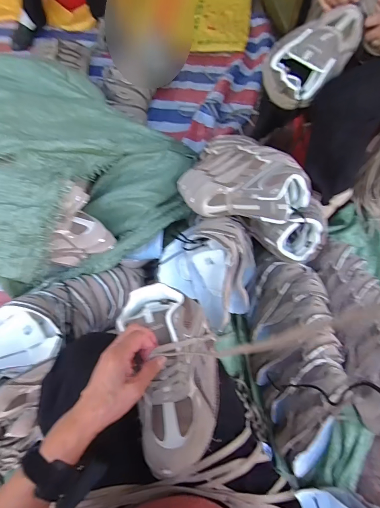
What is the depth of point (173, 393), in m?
0.401
